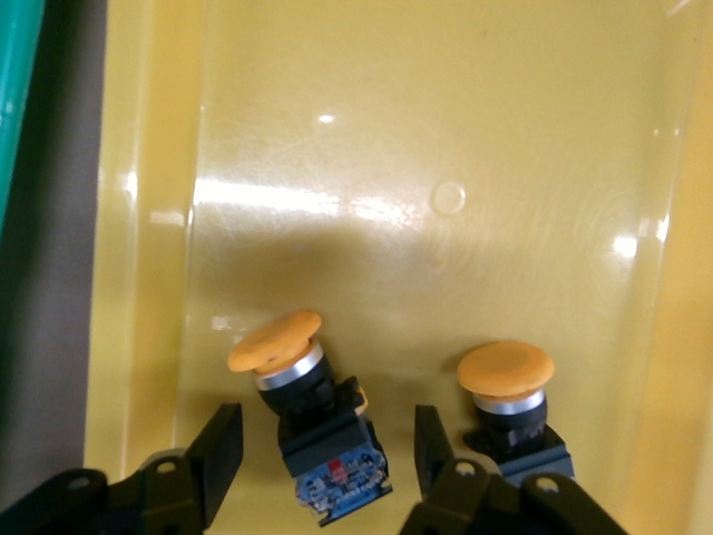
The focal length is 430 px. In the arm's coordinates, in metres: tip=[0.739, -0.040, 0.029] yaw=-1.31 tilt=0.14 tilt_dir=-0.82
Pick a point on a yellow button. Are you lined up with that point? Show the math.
Yellow button: at (306, 418)
Where the gripper would land: (330, 423)
Error right in the image ~ -0.009 m
Error up in the image ~ 0.001 m
Image right, in the arm's axes = (cos(yaw), sin(yaw)) = (cos(-1.31), sin(-1.31)) = (0.258, -0.966)
Image up, in the arm's axes = (-sin(yaw), cos(yaw)) = (0.966, 0.258)
Move = error right * image right + error up * image up = -0.009 * (0.258, -0.966) + 0.001 * (0.966, 0.258) = (-0.001, 0.009) m
New position = tip + move = (0.739, -0.040) + (-0.001, 0.009) = (0.738, -0.031) m
Length of the move = sqrt((-0.001)**2 + 0.009**2) = 0.009 m
Lined up (within 0.02 m)? 0.009 < 0.02, so yes
